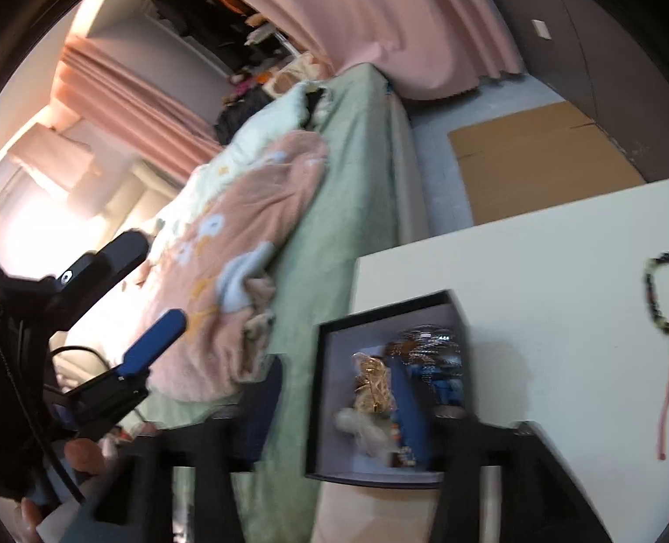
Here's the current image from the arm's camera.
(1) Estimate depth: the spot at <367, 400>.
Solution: 17.3 centimetres
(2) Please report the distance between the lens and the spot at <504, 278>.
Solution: 18.7 centimetres
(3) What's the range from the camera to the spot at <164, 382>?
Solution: 35.8 centimetres
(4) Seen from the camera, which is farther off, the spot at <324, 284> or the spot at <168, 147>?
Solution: the spot at <168, 147>
